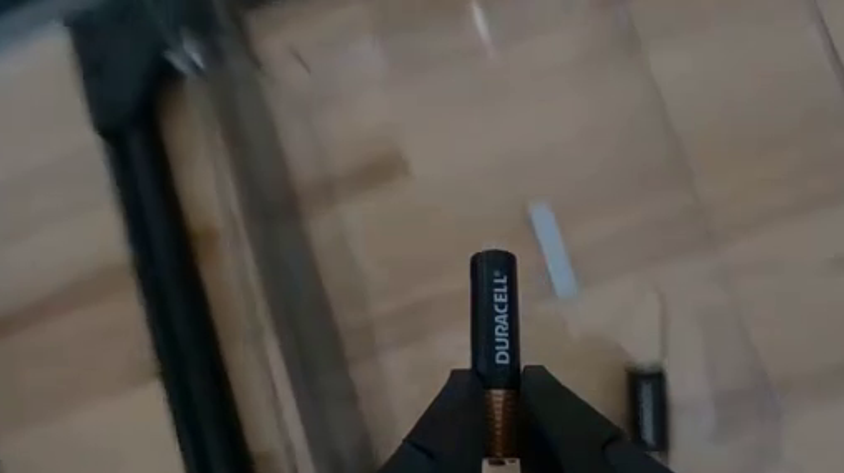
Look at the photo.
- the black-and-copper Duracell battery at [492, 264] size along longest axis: 0.040m
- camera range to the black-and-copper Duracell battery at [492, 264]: 0.108m
